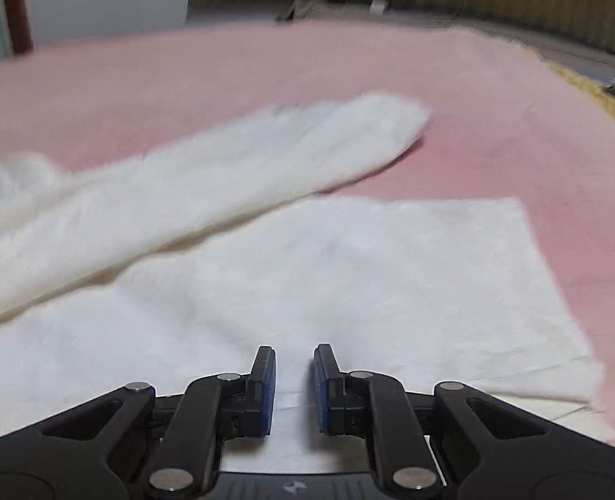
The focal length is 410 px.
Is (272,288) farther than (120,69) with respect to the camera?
No

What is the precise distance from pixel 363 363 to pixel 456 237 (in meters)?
0.095

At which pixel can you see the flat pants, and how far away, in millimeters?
[355, 277], 171 millimeters

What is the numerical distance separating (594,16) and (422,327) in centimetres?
167.7

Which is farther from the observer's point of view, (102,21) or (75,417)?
(102,21)

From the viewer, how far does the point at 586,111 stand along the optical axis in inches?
14.44

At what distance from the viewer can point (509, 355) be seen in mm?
142

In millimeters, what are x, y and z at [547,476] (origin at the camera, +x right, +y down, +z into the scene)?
(38, 35, 51)

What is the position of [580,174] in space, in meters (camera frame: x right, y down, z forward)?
(0.201, -0.056, 0.254)

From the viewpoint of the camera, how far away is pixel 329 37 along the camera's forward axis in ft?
1.755

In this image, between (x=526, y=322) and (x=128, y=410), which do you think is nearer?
(x=128, y=410)

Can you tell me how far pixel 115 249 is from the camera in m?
0.157

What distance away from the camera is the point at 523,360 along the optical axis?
0.140 m

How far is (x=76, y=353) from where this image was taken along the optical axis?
12.7 centimetres

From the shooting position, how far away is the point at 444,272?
7.00 inches

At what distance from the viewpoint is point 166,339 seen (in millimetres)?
134

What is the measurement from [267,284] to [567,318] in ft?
0.426

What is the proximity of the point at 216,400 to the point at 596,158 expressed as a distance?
340mm
